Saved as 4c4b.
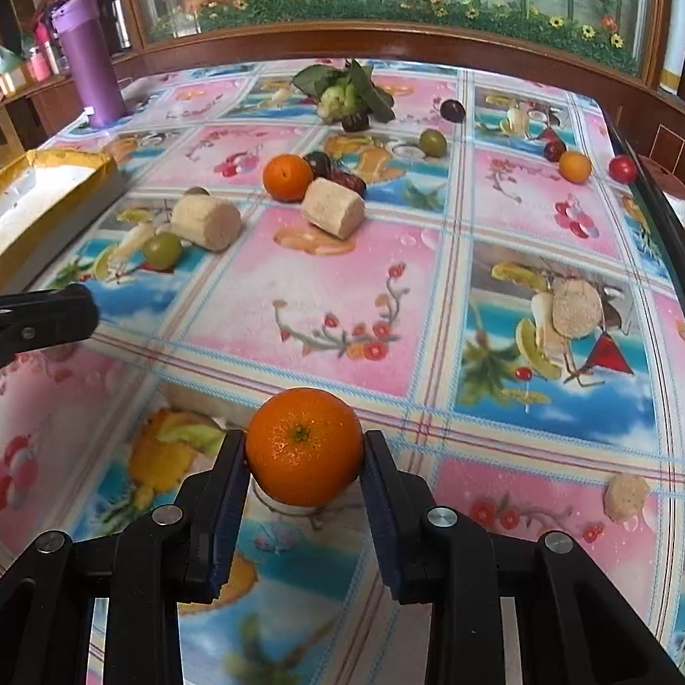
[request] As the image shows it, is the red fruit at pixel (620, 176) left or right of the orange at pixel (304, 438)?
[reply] Right.
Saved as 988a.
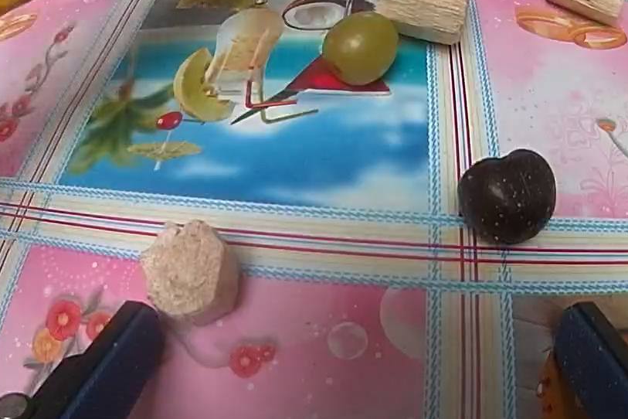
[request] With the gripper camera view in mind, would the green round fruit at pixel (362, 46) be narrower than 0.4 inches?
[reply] No.
